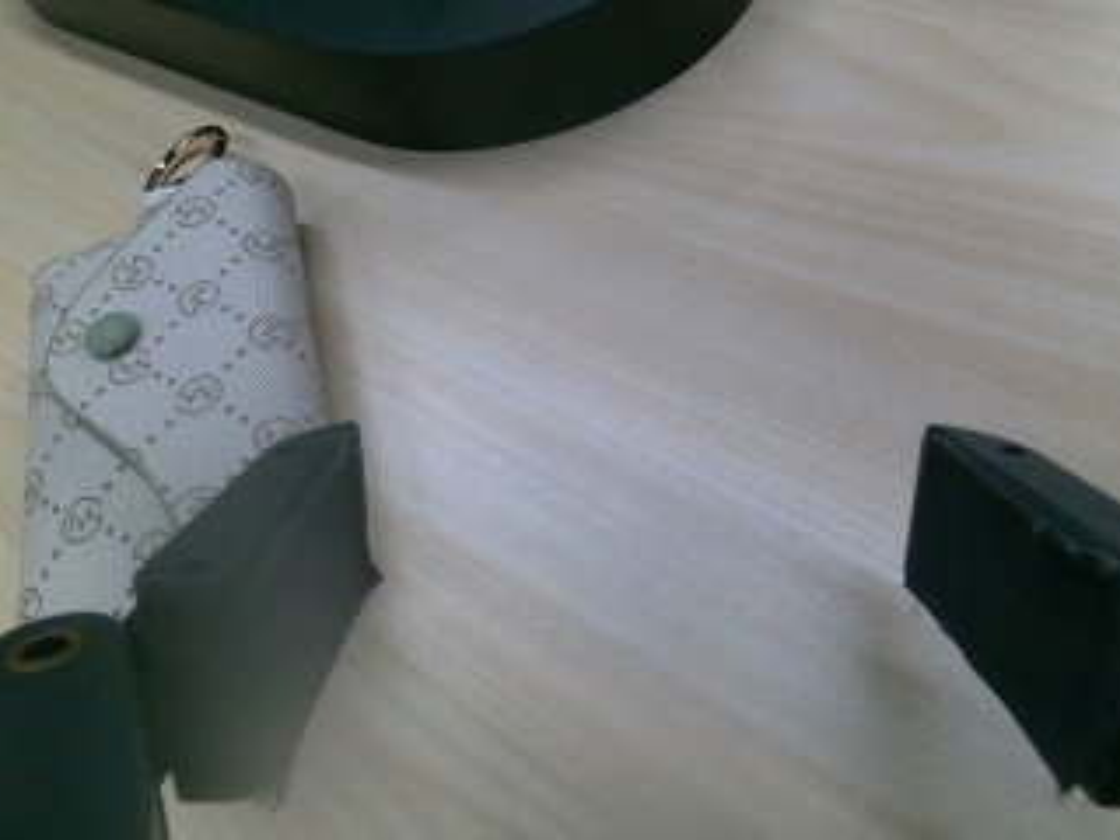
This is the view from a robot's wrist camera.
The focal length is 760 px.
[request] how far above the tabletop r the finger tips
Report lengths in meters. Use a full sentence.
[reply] To bring its tips level with the tabletop, the hand must descend 0.03 m.
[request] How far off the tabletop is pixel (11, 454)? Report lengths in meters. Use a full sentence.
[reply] Pixel (11, 454) is 0.00 m above the tabletop.
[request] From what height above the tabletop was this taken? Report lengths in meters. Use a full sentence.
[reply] The lens's height over the tabletop is 0.13 m.
